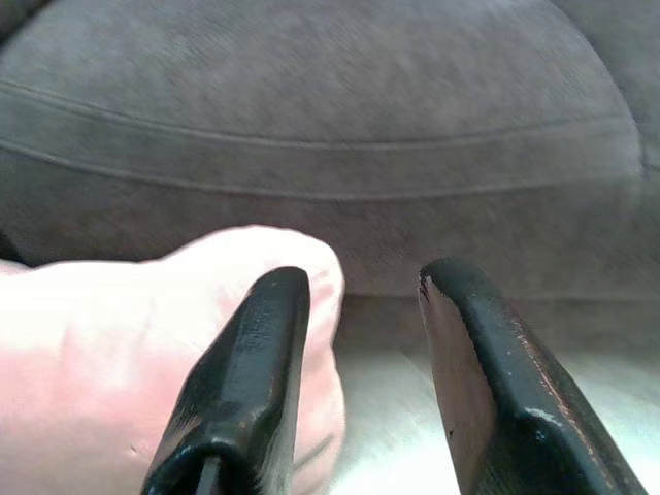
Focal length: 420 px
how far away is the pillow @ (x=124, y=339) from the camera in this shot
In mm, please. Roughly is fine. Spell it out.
two hundred seventy-five millimetres

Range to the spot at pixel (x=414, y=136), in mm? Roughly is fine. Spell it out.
three hundred millimetres

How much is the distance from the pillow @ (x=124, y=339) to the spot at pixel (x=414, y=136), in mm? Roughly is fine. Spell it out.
two hundred forty-five millimetres

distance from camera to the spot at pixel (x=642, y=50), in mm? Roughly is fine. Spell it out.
three hundred sixty-one millimetres

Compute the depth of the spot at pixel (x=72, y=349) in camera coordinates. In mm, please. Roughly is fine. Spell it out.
two hundred seventy-one millimetres

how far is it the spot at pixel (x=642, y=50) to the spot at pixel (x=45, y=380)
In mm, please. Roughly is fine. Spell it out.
five hundred thirty millimetres

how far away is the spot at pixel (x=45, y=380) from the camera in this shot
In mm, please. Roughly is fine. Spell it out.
two hundred sixty-five millimetres

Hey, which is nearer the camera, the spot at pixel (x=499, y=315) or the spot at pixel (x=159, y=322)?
the spot at pixel (x=499, y=315)

